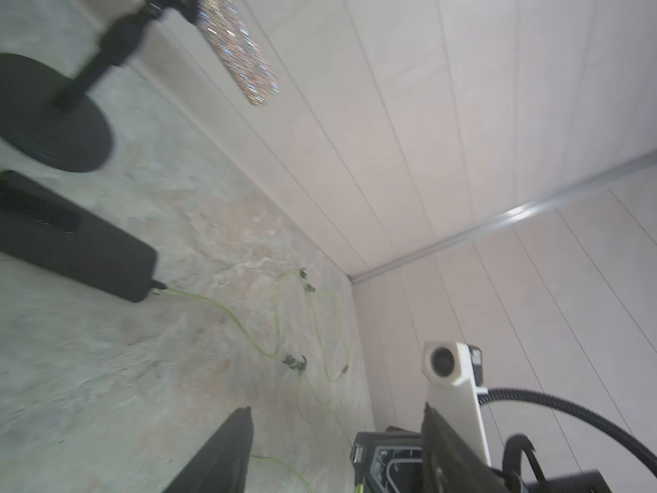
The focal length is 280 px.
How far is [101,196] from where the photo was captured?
31.1cm

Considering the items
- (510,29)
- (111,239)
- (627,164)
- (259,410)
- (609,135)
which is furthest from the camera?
(627,164)

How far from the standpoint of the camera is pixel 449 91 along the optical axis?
1.779ft

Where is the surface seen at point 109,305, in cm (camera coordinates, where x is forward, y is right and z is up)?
(27.8, -21.5, -5.5)

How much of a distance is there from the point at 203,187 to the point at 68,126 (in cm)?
17.1

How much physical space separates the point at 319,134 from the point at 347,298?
0.446 metres

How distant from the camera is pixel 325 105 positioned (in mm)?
559

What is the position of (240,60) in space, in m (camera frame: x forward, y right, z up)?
(0.261, -0.080, 0.157)

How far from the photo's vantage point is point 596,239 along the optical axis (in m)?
0.717

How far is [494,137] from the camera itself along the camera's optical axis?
626 millimetres

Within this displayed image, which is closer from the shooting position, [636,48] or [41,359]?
[41,359]

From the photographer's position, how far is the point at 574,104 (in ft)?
1.888

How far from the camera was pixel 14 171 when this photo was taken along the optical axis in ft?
0.827

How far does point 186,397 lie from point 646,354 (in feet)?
2.981

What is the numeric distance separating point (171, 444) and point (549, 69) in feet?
2.622

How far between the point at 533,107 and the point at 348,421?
74.0 cm

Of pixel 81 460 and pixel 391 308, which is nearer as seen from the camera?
pixel 81 460

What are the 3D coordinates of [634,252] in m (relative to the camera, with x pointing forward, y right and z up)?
(0.665, 0.767, -0.013)

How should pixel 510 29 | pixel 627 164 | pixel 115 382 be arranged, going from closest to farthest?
1. pixel 115 382
2. pixel 510 29
3. pixel 627 164

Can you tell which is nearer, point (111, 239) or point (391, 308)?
point (111, 239)

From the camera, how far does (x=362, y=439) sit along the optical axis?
0.186 metres

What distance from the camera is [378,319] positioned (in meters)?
0.927

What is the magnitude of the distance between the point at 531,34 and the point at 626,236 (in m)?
0.569
